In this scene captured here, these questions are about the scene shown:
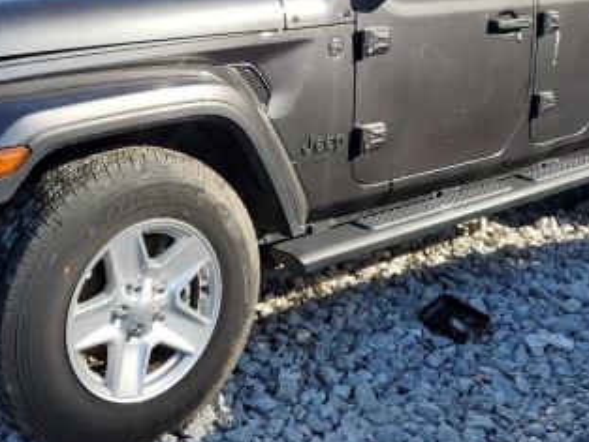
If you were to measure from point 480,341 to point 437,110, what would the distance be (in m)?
0.97

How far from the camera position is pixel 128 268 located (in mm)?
2825

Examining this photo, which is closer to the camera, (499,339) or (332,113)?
(332,113)

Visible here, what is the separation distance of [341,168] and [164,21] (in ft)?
2.96

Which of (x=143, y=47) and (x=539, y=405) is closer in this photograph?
(x=143, y=47)

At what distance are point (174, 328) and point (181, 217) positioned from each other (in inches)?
14.4

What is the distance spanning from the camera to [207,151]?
317cm

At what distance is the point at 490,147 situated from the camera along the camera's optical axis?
3.99 meters

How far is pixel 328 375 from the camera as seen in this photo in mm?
3525

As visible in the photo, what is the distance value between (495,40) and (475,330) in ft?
3.87

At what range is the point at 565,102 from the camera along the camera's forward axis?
4327mm

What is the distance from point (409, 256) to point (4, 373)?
247 cm

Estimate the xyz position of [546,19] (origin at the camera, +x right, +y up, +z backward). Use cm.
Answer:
(107, 86, -405)

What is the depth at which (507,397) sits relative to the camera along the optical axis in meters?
3.50

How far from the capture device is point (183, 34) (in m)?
2.86

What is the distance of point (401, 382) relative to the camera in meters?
3.54

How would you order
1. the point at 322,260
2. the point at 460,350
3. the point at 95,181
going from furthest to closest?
the point at 460,350, the point at 322,260, the point at 95,181

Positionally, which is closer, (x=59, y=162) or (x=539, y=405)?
(x=59, y=162)

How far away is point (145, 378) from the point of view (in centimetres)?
294

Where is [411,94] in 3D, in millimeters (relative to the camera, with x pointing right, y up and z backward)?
(433, 471, -3533)

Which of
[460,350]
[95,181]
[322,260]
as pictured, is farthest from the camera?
[460,350]

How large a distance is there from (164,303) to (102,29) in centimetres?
86

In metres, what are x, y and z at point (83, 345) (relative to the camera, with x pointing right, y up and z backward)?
(-0.62, -0.36, -2.77)
